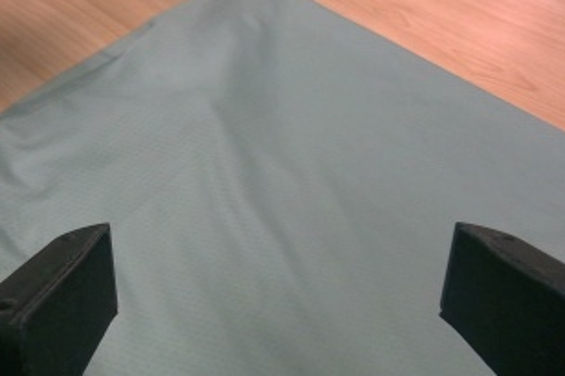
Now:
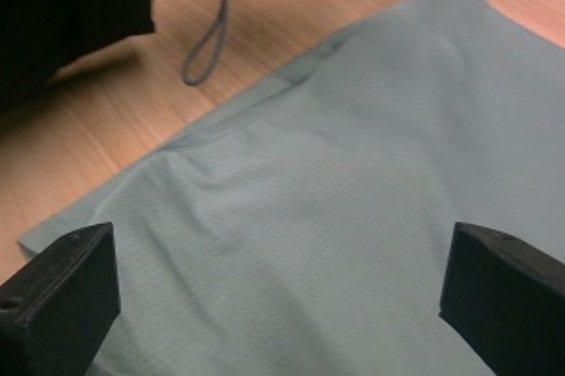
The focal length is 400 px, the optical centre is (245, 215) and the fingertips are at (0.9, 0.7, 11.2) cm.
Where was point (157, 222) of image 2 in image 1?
out of view
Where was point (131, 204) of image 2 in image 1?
out of view
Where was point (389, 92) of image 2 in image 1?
[192, 59]
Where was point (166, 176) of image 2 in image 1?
out of view
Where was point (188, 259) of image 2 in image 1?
[1, 205]
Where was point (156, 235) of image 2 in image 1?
out of view
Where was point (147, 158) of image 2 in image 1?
out of view
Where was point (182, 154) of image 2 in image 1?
[2, 123]
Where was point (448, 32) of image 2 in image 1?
[252, 8]
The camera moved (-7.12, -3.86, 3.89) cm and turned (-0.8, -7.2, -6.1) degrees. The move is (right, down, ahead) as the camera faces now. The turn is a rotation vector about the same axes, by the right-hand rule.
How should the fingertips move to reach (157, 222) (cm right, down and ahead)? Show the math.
In image 1: out of view, so can't triangulate
Depth ≈ 17.8 cm
Right of the camera = (x - centre x) * depth / focal length = (157 - 245) * 17.8 / 400 = -3.9 cm
Down from the camera = (y - centre y) * depth / focal length = (222 - 215) * 17.8 / 400 = 0.3 cm
From the fingertips = (right, down, depth) - fingertips = (-3.9, 0.3, 17.8) - (0.9, 0.7, 11.2) = (-4.8, -0.4, 6.6) cm
Between the fingers? no
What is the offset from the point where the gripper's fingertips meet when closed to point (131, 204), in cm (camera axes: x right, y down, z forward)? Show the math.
In image 1: out of view, so can't triangulate
Depth ≈ 17.7 cm
Right of the camera = (x - centre x) * depth / focal length = (131 - 245) * 17.7 / 400 = -5.0 cm
Down from the camera = (y - centre y) * depth / focal length = (204 - 215) * 17.7 / 400 = -0.5 cm
From the fingertips = (right, down, depth) - fingertips = (-5.0, -0.5, 17.7) - (0.9, 0.7, 11.2) = (-5.9, -1.2, 6.5) cm
Between the fingers? no
